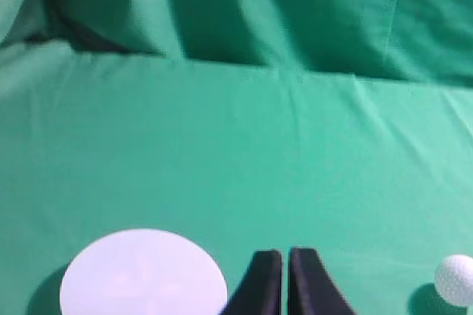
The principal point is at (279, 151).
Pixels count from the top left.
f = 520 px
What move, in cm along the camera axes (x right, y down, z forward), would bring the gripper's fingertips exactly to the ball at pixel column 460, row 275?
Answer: (14.0, 6.6, 29.2)
